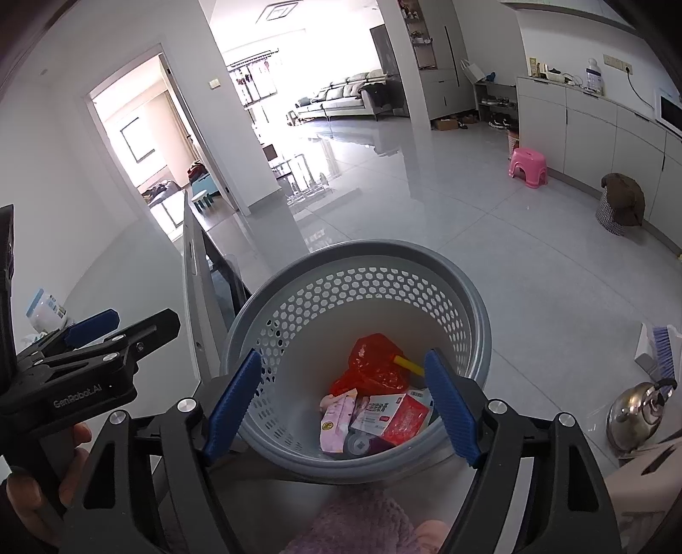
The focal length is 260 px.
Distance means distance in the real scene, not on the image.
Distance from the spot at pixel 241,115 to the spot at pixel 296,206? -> 987 millimeters.
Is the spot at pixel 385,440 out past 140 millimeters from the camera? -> Yep.
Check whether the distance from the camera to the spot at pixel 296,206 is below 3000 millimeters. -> Yep.
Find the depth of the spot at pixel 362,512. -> 331 millimeters.
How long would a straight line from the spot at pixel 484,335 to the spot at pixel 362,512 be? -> 384 millimeters.
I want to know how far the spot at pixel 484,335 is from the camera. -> 185 millimeters.
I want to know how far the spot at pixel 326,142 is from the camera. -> 3418 millimeters.
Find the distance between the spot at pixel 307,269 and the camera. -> 333 millimeters.
